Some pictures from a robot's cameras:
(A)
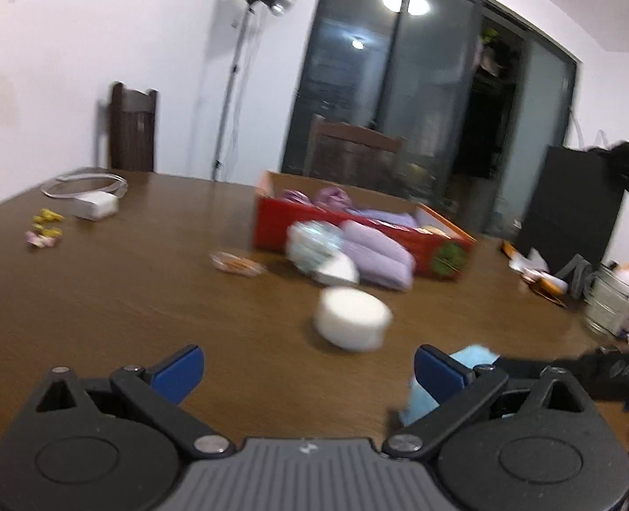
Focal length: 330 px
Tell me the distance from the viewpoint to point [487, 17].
1.866 m.

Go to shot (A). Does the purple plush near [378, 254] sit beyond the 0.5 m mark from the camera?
Nope.

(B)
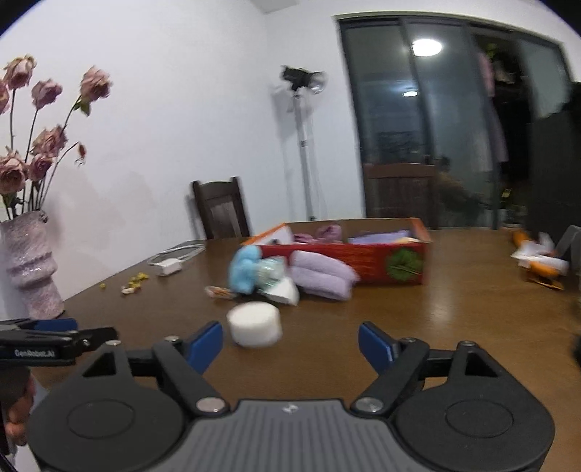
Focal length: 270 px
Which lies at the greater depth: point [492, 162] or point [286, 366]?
Point [492, 162].

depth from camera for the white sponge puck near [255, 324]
0.297 m.

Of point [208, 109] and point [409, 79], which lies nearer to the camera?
Point [208, 109].

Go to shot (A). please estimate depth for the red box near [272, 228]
0.420 m.

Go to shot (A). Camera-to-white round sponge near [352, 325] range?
0.269 m.

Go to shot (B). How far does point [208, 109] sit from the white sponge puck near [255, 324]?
1.223 m.

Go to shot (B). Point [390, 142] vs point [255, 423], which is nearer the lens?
Point [255, 423].

